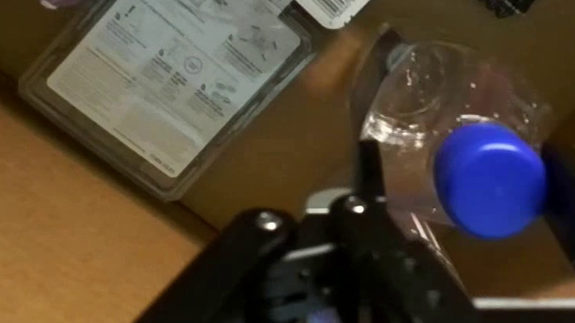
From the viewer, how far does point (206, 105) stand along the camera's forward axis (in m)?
0.311

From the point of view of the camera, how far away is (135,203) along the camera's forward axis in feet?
1.053

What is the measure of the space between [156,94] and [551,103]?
0.756 feet

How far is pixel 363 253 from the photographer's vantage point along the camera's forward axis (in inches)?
4.03

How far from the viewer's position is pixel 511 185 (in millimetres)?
151

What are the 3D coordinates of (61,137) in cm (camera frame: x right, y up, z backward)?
(-11.8, 1.4, -32.0)

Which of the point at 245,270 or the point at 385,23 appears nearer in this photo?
the point at 245,270

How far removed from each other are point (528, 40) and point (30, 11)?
0.886 ft

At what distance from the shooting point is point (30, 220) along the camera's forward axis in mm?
255

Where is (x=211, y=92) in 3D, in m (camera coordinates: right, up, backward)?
(-0.039, 0.037, -0.308)

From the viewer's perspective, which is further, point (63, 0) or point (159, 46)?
point (159, 46)

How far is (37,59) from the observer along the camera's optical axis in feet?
0.995

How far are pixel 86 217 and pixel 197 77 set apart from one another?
8.6 centimetres

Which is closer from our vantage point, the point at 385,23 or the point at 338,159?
the point at 385,23

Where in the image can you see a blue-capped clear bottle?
(490,180)

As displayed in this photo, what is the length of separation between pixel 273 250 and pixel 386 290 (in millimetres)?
27

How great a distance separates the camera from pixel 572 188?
5.43 inches

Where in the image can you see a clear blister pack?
[177, 58]

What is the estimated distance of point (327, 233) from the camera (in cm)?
12.4
